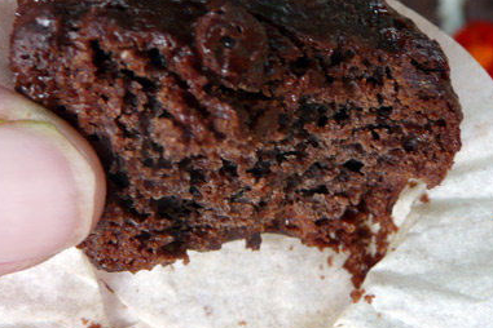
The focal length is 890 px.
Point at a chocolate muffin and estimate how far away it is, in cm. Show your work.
Location: (232, 94)
Endpoints: (14, 25), (445, 168)
Size in pixels = √((445 − 14)² + (168 − 25)²) = 454 px
Physical size ≈ 4.2 cm
Depth = focal length × physical size ÷ size in pixels = 890 × 4.2 ÷ 454 = 8.2 cm
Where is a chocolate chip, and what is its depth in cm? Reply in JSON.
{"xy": [232, 45], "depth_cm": 7.7}
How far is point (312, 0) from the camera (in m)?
0.08
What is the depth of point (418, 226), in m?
0.09
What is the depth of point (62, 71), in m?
0.08
